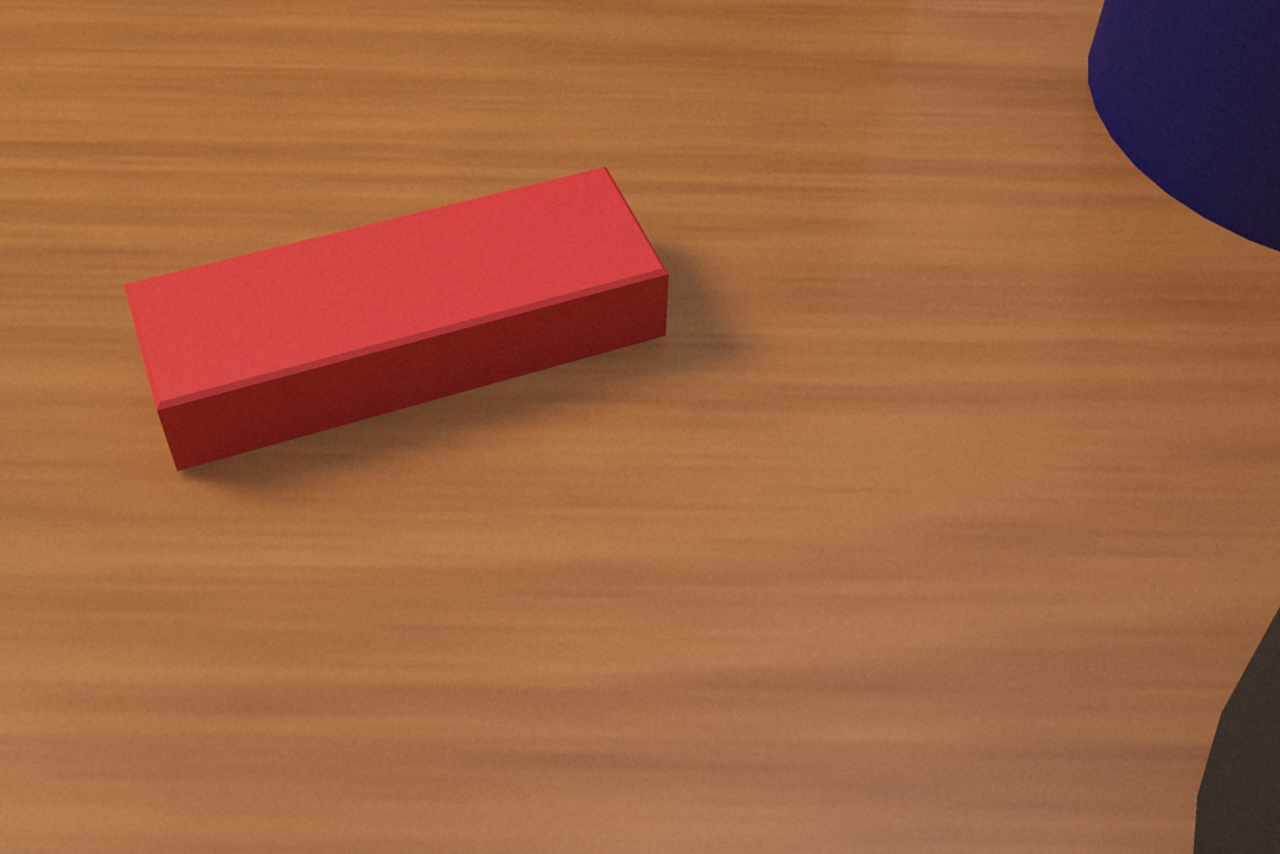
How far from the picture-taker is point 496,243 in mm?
255

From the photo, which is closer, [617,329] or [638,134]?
[617,329]

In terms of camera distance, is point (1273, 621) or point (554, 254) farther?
point (554, 254)

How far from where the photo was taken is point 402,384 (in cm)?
24.7

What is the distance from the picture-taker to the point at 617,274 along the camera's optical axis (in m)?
0.251

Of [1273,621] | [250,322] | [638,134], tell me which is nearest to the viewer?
[1273,621]

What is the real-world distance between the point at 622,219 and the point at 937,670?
0.301ft

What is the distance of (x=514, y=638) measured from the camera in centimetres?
22.5

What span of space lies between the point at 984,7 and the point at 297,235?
155 millimetres

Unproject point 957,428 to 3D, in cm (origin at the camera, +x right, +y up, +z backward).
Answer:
(5.2, 0.0, -25.3)

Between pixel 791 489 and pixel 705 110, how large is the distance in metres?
0.096

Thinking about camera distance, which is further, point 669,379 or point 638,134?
point 638,134

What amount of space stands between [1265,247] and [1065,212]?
3.6 centimetres

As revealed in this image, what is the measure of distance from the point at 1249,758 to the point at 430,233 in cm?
14.8

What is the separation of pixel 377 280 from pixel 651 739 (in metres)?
0.088

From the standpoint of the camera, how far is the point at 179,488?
0.241 metres

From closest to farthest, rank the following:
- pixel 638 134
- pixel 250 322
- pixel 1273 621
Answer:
pixel 1273 621, pixel 250 322, pixel 638 134

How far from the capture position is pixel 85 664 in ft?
0.723

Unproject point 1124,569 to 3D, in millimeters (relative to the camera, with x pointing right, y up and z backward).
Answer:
(74, -22, -235)

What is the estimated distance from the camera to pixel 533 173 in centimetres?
29.2

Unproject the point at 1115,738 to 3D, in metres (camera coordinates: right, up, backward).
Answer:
(0.067, -0.044, -0.216)

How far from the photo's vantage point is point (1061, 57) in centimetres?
31.9

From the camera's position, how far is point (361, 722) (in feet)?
0.706
